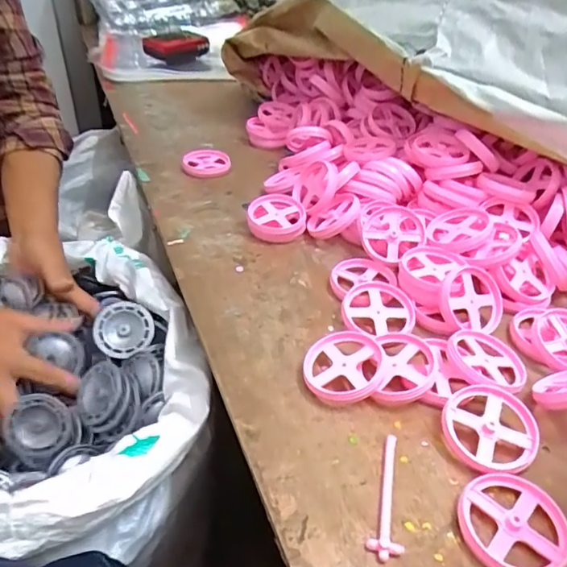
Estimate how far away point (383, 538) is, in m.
0.326
